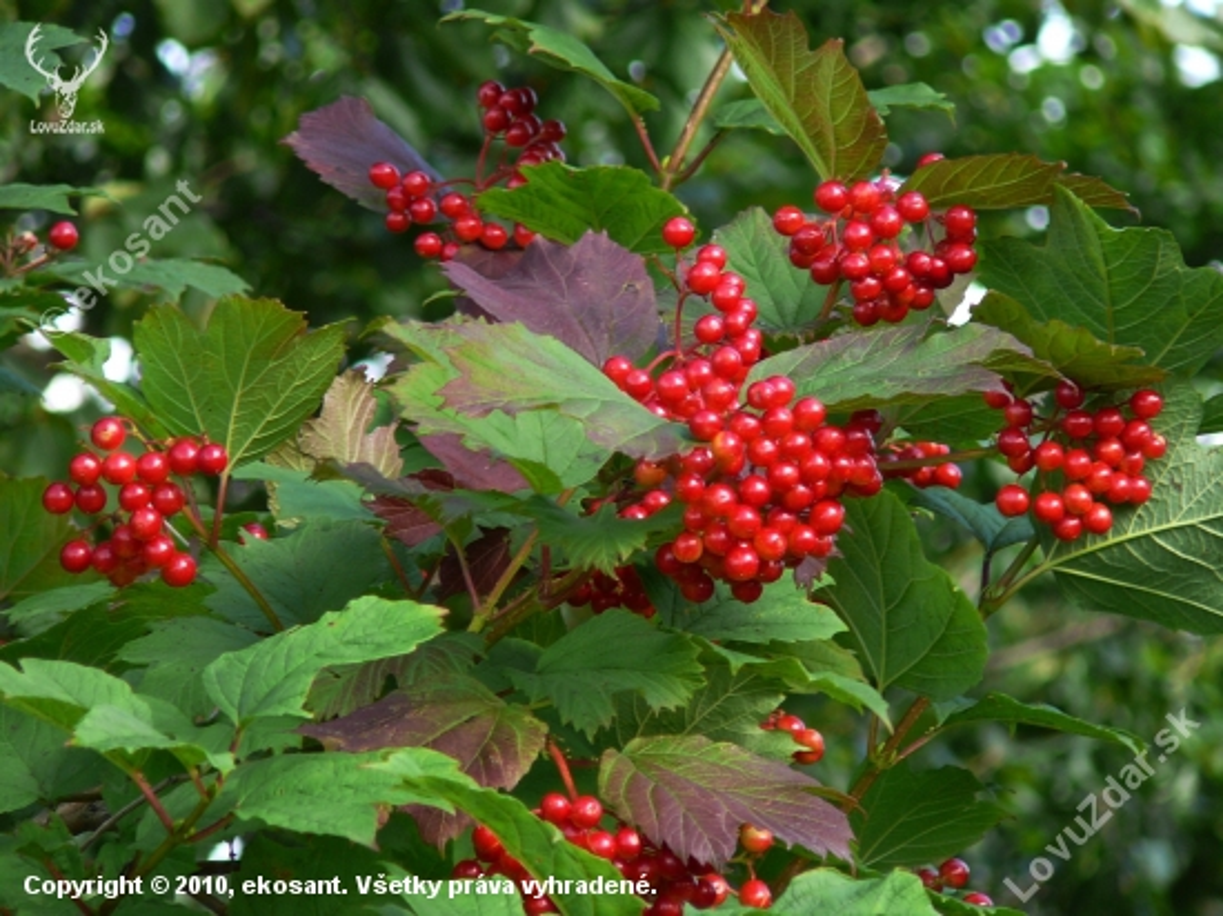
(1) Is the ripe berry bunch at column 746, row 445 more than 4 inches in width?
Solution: no
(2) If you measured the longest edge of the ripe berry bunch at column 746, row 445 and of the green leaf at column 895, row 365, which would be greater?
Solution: ripe berry bunch
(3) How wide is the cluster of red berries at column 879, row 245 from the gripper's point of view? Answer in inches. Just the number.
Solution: 2.3
